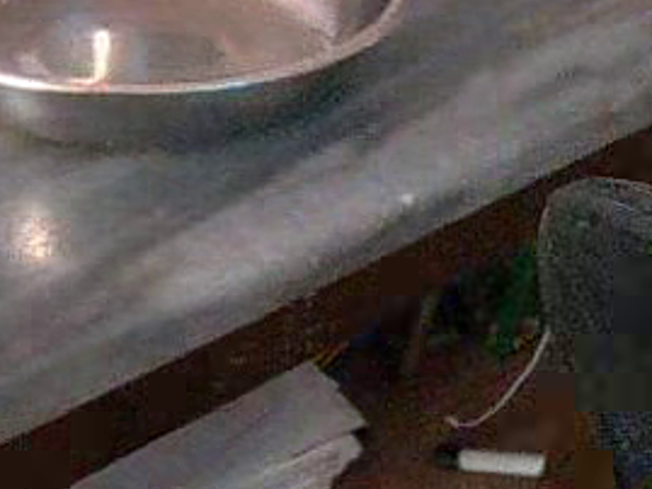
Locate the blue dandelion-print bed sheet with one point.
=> No blue dandelion-print bed sheet in this image.
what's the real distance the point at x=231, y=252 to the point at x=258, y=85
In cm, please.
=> 4.2
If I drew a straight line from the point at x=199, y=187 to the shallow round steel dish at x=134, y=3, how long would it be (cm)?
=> 9.6
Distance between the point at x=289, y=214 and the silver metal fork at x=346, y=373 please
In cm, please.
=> Silver metal fork not found.
